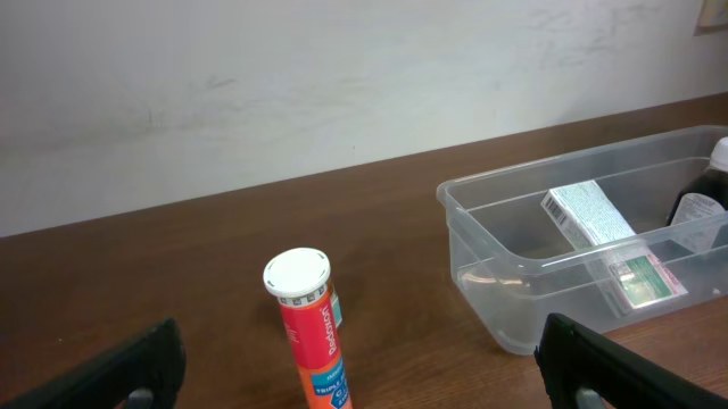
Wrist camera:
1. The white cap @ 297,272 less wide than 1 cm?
No
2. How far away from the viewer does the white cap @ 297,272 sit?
18.3 cm, roughly.
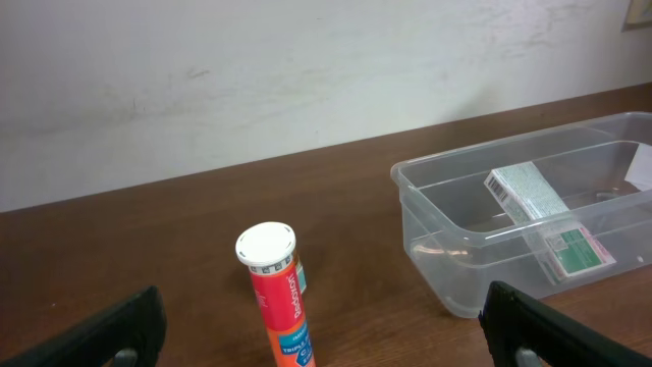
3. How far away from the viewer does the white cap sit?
18.3 cm, roughly.
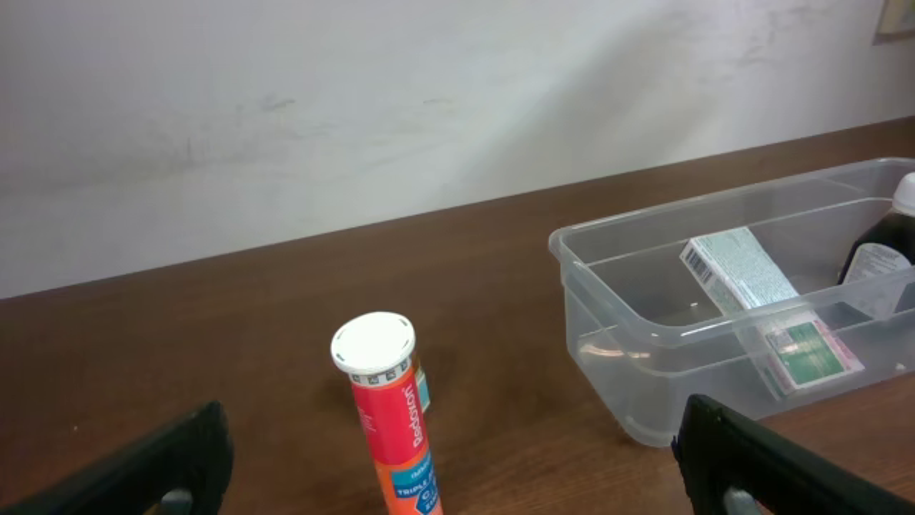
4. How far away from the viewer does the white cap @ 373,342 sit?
18.3 cm, roughly.
